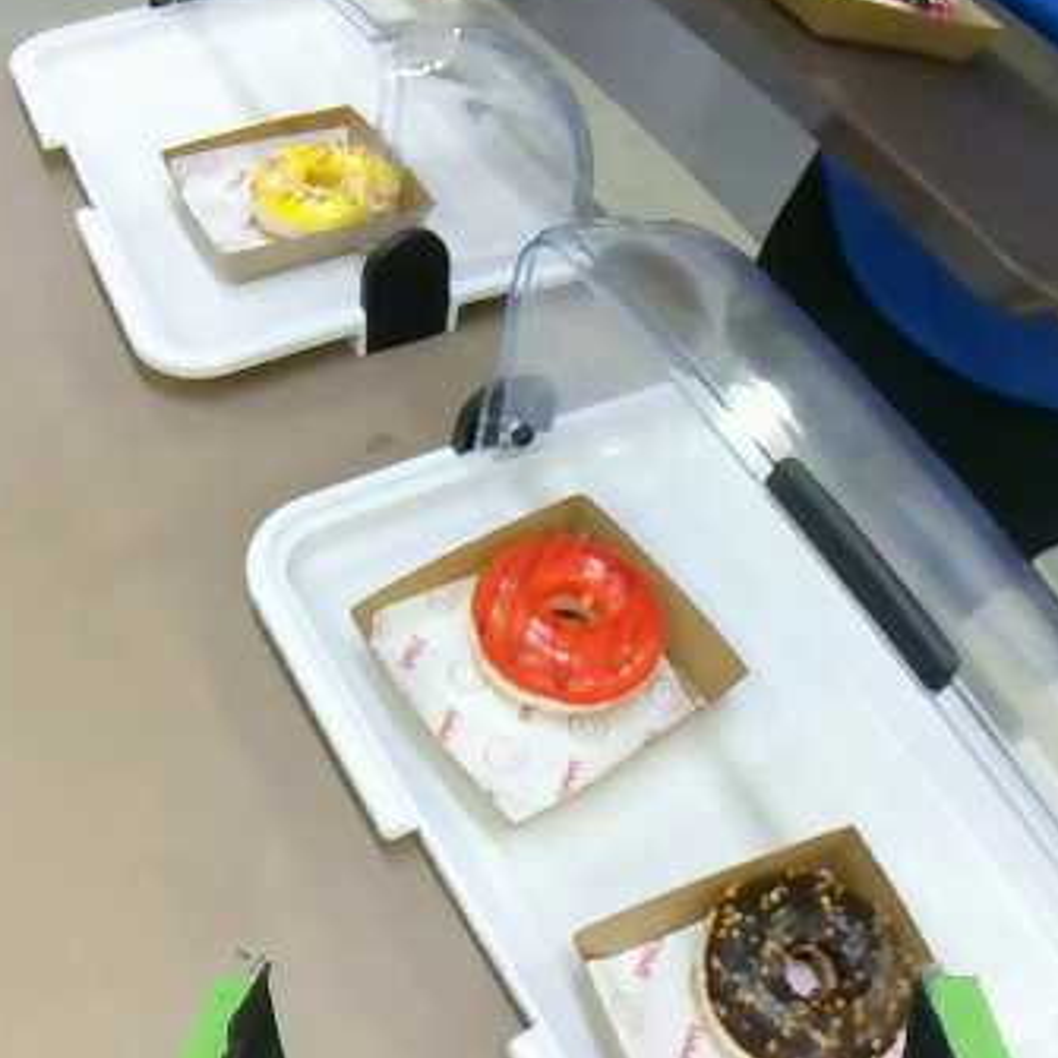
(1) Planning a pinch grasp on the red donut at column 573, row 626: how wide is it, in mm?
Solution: 88 mm
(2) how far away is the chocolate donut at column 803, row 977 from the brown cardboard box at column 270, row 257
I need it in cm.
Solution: 50.7 cm
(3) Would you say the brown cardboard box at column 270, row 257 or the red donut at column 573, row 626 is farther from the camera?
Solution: The brown cardboard box
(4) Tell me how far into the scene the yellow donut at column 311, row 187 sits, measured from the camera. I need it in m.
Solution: 0.669 m
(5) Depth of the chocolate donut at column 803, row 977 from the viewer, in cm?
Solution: 46.1 cm
